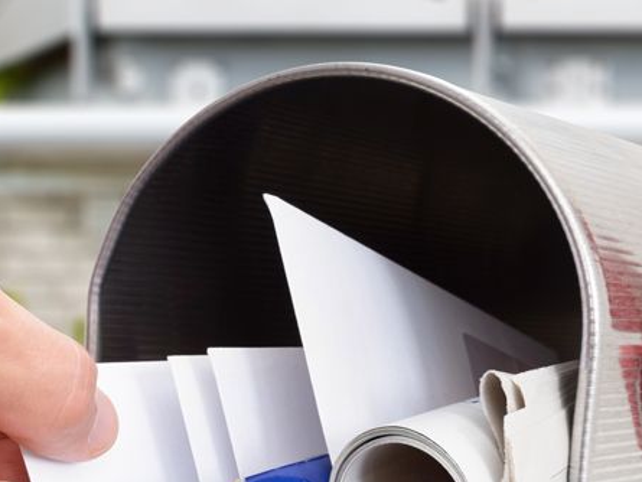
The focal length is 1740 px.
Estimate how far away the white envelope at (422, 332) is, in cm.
79.5
